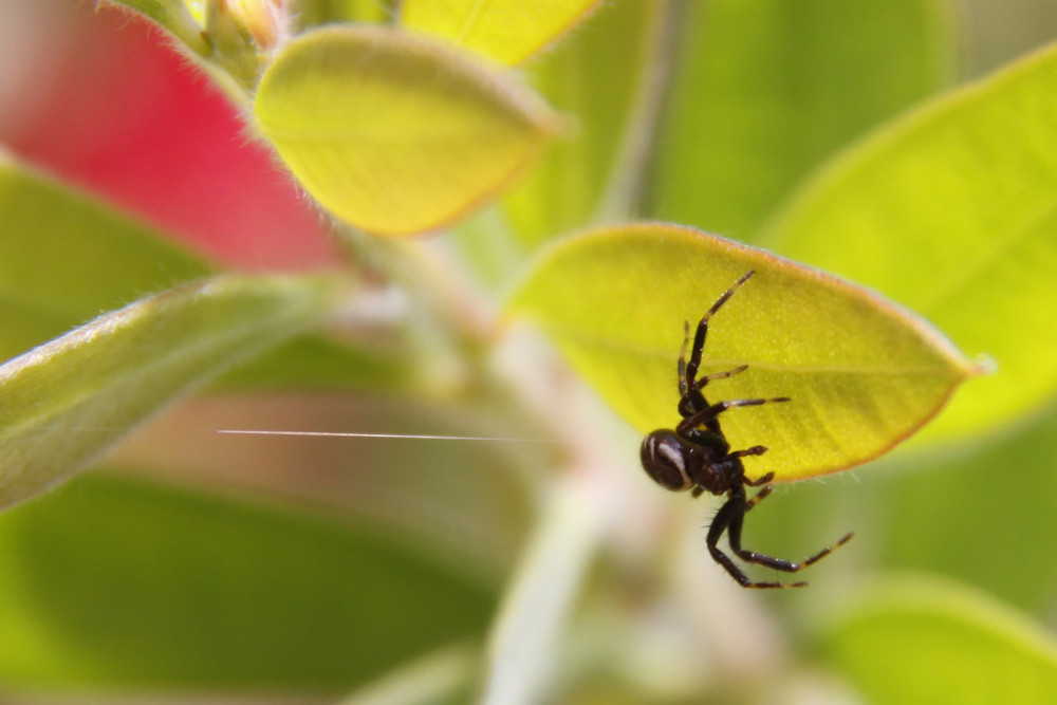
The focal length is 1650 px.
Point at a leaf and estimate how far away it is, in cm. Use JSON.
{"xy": [759, 328], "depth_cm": 4.2}
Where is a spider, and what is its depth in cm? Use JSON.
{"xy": [715, 458], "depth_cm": 5.9}
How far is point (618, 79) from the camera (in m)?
0.059
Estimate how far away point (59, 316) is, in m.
0.053
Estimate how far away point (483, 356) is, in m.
0.055
